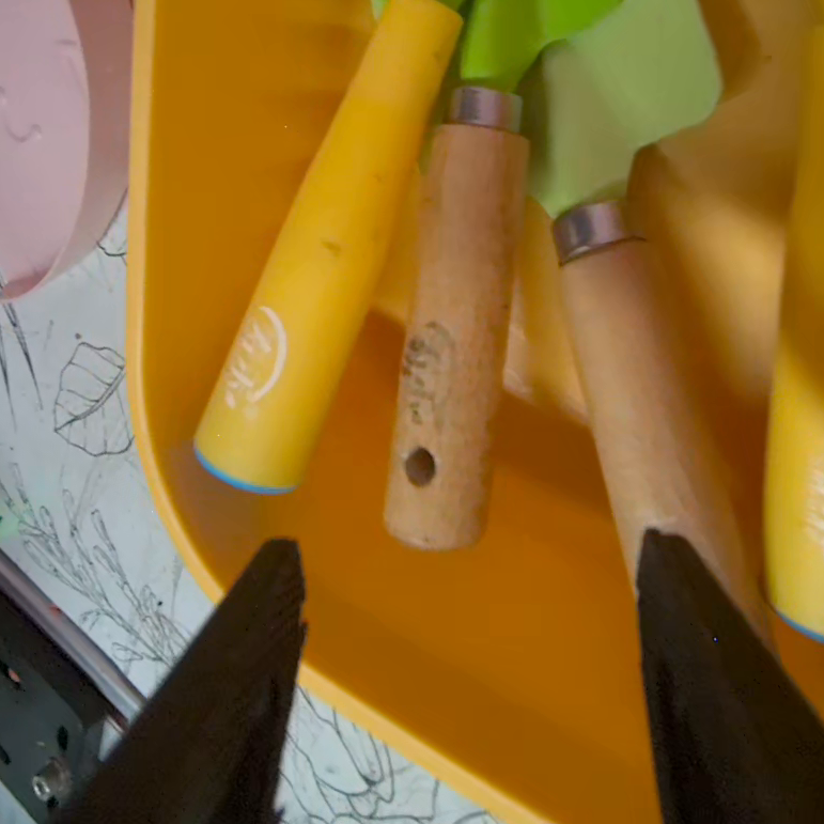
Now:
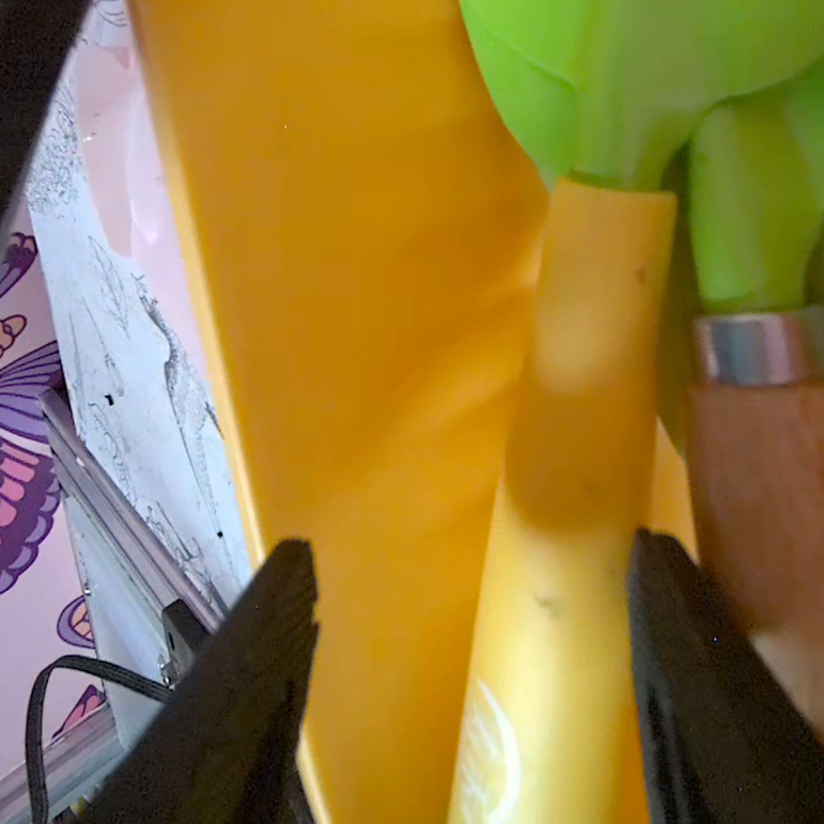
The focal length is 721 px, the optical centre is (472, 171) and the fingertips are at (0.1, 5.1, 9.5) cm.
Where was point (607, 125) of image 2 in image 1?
out of view
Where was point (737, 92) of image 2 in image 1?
out of view
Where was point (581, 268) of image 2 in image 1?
[404, 41]
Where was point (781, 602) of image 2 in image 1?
[467, 240]
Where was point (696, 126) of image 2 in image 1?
out of view
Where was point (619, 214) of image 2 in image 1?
[432, 16]
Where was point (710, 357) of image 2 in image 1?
[457, 108]
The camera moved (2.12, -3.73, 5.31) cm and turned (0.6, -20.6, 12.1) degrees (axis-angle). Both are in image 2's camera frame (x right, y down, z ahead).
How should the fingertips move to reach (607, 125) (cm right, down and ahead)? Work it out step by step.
In image 1: out of view, so can't triangulate
Estimated depth ≈ 9.0 cm
Right of the camera = (x - centre x) · depth / focal length = (607 - 472) · 9.0 / 721 = 1.7 cm
Down from the camera = (y - centre y) · depth / focal length = (125 - 171) · 9.0 / 721 = -0.6 cm
From the fingertips = (right, down, depth) - fingertips = (1.7, -0.6, 9.0) - (0.1, 5.1, 9.5) = (1.6, -5.7, -0.5) cm
If I closed now, would that point be between the fingertips? no
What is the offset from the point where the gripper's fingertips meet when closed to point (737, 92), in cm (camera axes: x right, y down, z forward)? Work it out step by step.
In image 1: out of view, so can't triangulate
Estimated depth ≈ 8.5 cm
Right of the camera = (x - centre x) · depth / focal length = (737 - 472) · 8.5 / 721 = 3.1 cm
Down from the camera = (y - centre y) · depth / focal length = (92 - 171) · 8.5 / 721 = -0.9 cm
From the fingertips = (right, down, depth) - fingertips = (3.1, -0.9, 8.5) - (0.1, 5.1, 9.5) = (3.0, -6.0, -1.0) cm
If I closed now, would that point be between the fingertips? no
